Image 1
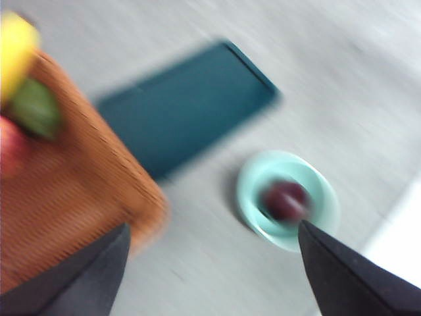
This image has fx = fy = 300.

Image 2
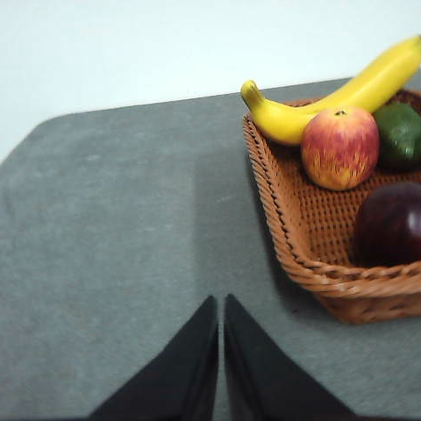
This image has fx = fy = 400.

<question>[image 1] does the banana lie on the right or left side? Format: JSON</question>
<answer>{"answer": "left"}</answer>
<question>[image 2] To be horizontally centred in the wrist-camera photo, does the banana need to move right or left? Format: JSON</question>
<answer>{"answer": "left"}</answer>
